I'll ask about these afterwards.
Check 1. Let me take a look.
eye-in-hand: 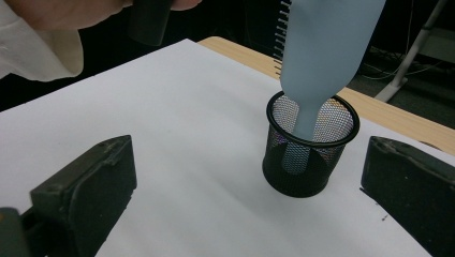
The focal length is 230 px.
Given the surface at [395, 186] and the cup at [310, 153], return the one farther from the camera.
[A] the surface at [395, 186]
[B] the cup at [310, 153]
B
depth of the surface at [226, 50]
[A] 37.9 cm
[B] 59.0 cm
B
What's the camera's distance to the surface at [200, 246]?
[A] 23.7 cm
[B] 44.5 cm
A
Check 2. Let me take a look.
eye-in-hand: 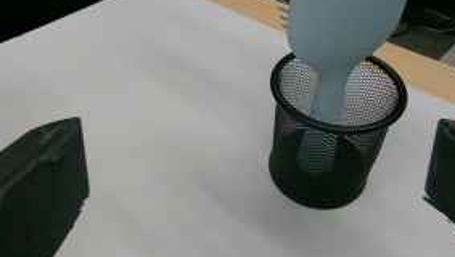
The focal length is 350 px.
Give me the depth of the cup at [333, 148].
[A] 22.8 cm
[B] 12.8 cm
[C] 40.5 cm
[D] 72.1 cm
A
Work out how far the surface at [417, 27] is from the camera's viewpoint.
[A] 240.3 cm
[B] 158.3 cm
B
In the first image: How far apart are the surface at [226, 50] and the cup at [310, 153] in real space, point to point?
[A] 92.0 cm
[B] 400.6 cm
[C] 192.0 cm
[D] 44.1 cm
D
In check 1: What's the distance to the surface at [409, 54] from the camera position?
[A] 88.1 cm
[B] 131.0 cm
B
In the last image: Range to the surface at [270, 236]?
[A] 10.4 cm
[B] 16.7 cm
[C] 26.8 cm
C
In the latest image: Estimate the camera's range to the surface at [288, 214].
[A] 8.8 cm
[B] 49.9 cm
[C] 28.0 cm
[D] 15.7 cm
C
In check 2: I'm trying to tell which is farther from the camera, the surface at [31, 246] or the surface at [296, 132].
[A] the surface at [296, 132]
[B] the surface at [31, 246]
A
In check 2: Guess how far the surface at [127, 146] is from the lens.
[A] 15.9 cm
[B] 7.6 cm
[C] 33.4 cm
C
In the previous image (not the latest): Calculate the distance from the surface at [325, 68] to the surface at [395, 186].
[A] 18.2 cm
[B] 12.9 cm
B
